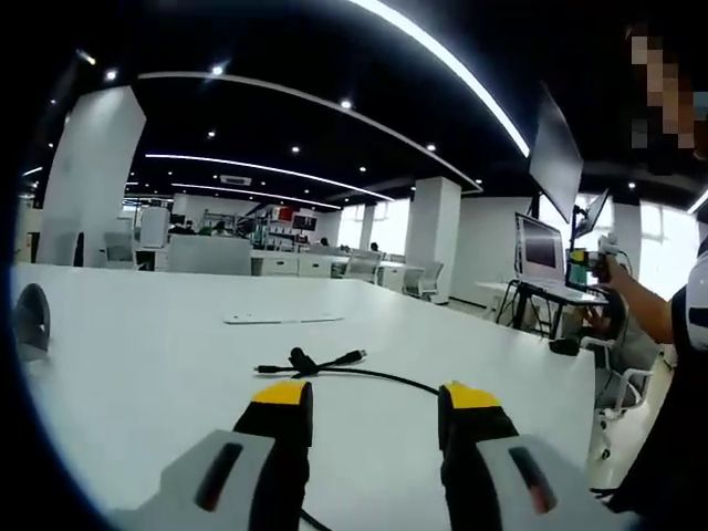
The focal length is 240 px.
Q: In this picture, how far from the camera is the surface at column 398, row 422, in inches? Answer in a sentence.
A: Measured from the camera, the surface at column 398, row 422 is 8.8 inches away.
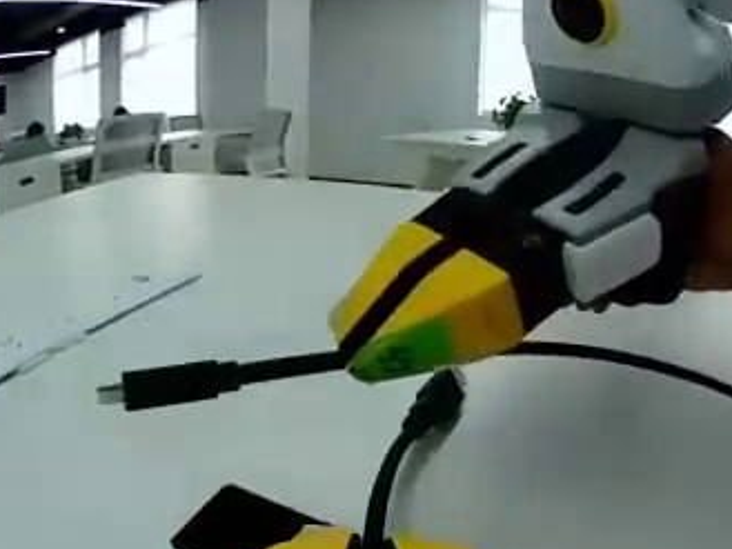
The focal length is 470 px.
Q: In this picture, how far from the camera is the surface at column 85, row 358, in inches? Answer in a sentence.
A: Measured from the camera, the surface at column 85, row 358 is 9.1 inches away.
